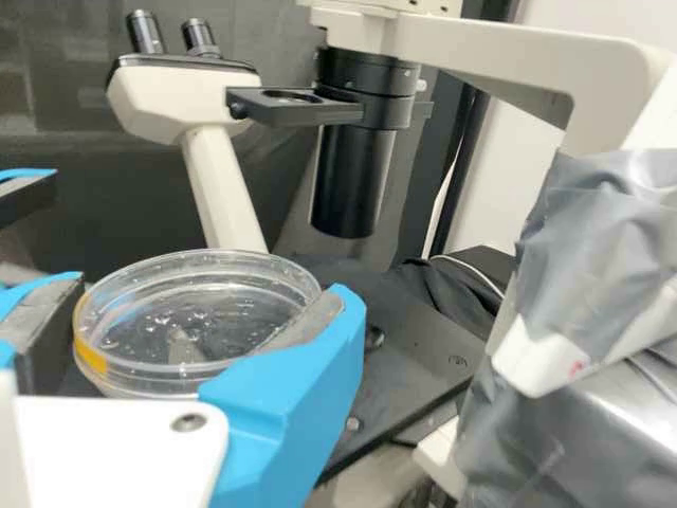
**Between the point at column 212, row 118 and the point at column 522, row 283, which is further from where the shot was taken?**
point at column 212, row 118

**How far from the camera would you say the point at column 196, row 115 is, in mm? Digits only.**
428

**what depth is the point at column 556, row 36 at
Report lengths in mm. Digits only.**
185

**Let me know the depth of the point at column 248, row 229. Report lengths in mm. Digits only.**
415

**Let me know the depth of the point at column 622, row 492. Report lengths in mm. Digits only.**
178

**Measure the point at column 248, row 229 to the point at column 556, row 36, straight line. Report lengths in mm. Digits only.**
289

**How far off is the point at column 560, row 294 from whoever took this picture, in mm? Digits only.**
173

